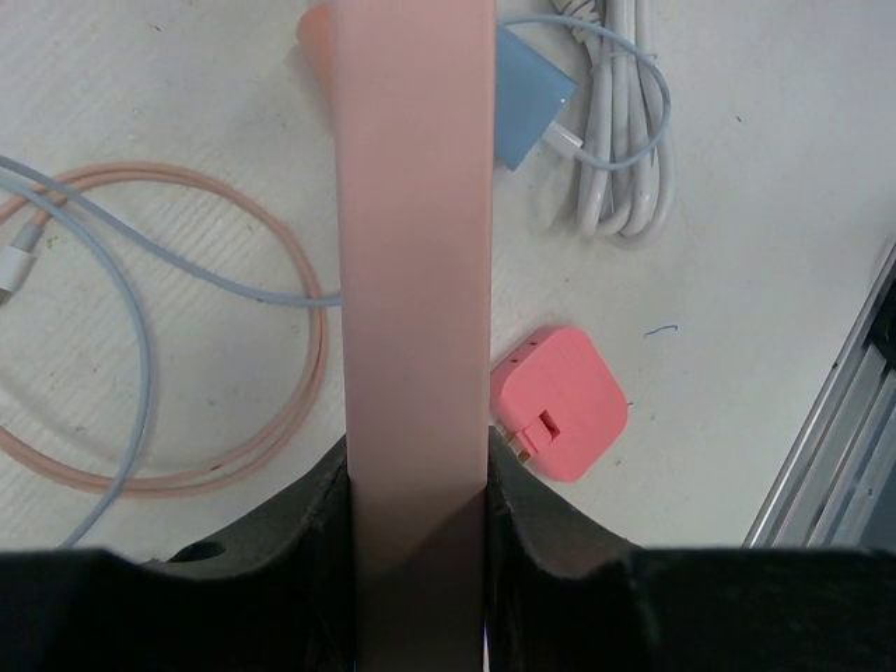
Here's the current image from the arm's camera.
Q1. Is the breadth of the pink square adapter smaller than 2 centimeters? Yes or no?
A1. No

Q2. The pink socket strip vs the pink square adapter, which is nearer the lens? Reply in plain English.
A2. Of the pink socket strip and the pink square adapter, the one in front from the camera's view is the pink socket strip.

